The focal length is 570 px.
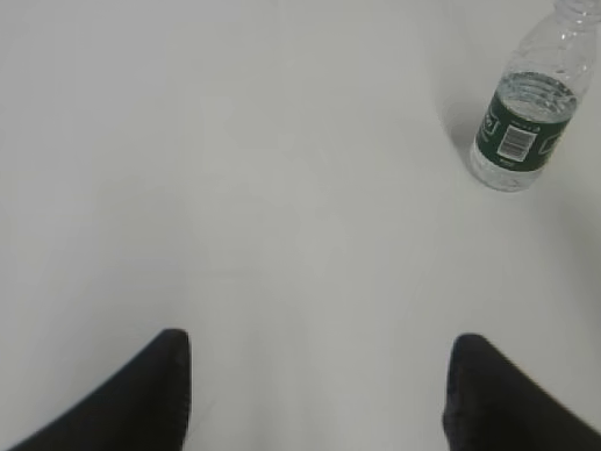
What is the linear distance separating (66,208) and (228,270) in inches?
5.32

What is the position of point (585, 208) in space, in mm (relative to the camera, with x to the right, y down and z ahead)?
(231, -14, 462)

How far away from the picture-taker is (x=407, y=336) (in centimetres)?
38.2

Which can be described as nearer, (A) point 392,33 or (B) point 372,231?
(B) point 372,231

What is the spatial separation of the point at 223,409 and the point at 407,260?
0.548 feet

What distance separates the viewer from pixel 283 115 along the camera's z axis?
51.5cm

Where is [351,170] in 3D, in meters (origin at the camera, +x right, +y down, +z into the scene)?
(0.043, -0.046, 0.476)

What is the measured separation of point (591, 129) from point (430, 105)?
0.484 ft

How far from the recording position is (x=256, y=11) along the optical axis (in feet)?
2.03

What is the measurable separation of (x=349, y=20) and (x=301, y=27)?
0.06 meters

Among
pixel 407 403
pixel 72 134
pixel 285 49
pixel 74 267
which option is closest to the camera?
pixel 407 403

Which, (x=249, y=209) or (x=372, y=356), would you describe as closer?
(x=372, y=356)

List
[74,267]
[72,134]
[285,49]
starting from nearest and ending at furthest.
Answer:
[74,267] < [72,134] < [285,49]

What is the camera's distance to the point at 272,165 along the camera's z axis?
0.47 metres

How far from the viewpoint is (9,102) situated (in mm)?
506

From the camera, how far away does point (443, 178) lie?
476 millimetres

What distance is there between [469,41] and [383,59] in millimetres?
103

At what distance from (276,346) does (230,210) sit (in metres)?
0.12

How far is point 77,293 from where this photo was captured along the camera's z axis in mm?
392

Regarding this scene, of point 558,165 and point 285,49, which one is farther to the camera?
point 285,49

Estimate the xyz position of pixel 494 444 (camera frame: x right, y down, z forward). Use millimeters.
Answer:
(32, 36, 95)

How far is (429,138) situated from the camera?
0.51 meters

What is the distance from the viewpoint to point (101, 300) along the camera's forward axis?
1.278 feet
